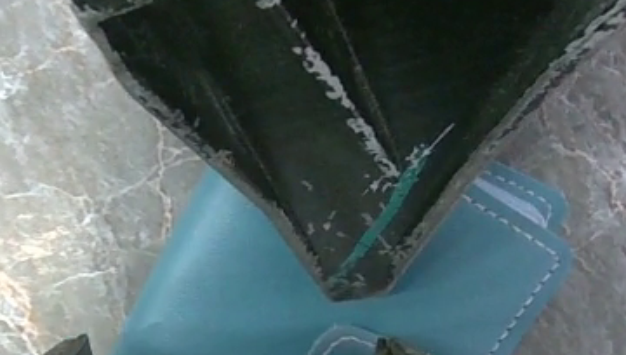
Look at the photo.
How much distance separates the camera from the point at (152,232)?
(A) 9.7cm (B) 16.7cm
(B) 16.7cm
Would you say the point at (569,0) or the point at (242,141) is farther from the camera?
(A) the point at (569,0) (B) the point at (242,141)
(B) the point at (242,141)
distance from camera to the point at (393,105)?
(A) 18.5cm (B) 11.2cm (C) 30.5cm (D) 50.4cm
(B) 11.2cm
Which is nearer to us in this shot, the point at (294,340) or the point at (499,39)?
(A) the point at (499,39) (B) the point at (294,340)
(A) the point at (499,39)
